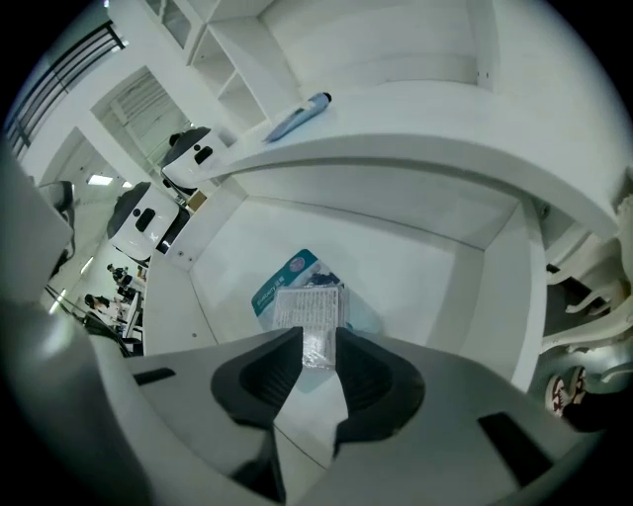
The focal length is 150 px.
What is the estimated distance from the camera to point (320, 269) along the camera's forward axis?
186mm

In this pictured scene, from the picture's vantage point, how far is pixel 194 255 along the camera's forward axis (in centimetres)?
34.4

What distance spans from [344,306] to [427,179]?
0.476ft

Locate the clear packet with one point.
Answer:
(311, 310)

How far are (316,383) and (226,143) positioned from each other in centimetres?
186.3

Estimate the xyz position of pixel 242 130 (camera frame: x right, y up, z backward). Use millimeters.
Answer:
(-394, 646, -603)

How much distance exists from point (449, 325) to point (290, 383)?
147 mm

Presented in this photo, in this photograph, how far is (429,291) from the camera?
0.13 m

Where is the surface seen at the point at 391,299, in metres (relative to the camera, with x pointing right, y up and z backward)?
(0.075, -0.048, -0.141)

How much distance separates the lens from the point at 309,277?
184 millimetres

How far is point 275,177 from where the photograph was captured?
0.25m

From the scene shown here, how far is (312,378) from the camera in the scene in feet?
0.43

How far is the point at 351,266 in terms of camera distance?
0.18m

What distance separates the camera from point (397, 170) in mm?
116

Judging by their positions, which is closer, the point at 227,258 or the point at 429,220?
the point at 429,220

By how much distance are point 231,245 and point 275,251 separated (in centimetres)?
14.1

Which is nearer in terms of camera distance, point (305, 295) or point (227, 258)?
point (305, 295)
